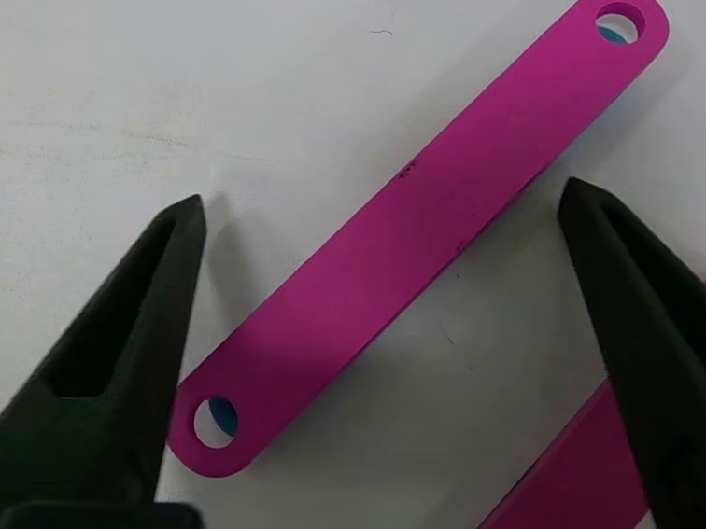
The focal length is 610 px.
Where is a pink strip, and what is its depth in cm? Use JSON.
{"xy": [289, 348], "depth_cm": 11.3}
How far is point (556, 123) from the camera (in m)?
0.118
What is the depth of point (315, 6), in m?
0.141
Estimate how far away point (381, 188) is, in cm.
13.0
